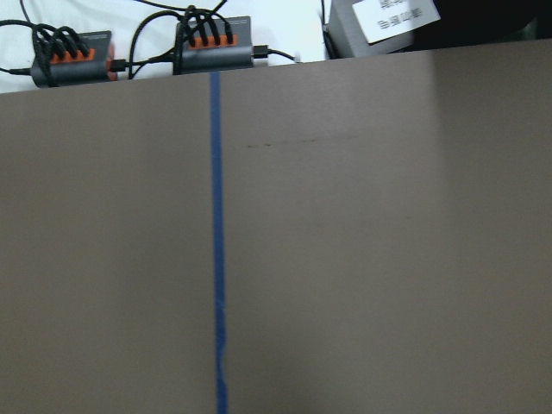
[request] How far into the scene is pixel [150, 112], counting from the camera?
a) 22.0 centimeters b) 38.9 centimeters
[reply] b)
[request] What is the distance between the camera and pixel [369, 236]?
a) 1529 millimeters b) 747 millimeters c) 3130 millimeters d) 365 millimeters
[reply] d)
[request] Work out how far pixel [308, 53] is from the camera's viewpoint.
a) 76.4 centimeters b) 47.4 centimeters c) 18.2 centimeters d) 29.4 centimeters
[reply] b)
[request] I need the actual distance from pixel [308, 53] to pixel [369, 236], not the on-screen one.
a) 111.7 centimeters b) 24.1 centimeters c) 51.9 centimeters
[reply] b)
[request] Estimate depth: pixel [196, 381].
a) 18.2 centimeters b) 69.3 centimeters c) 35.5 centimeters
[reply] c)
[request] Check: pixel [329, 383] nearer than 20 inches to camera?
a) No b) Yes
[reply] b)
